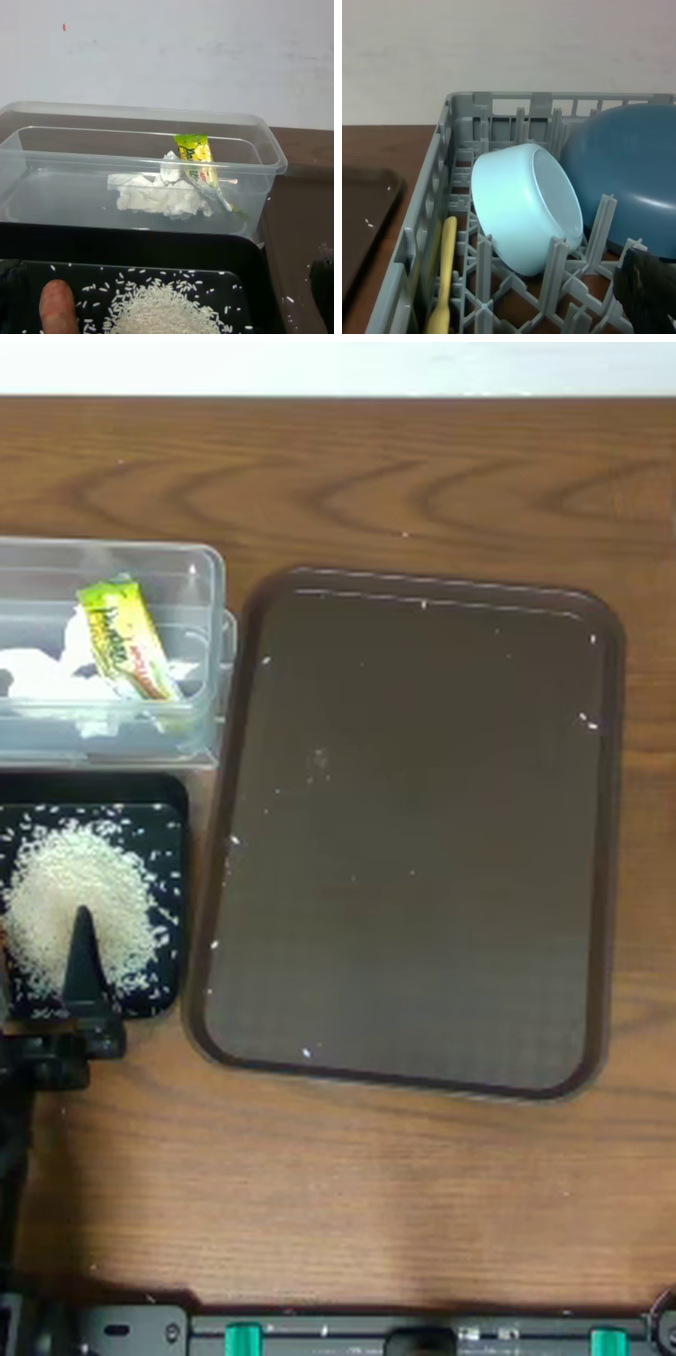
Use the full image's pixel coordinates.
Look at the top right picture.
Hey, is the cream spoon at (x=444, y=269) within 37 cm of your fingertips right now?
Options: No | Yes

Yes

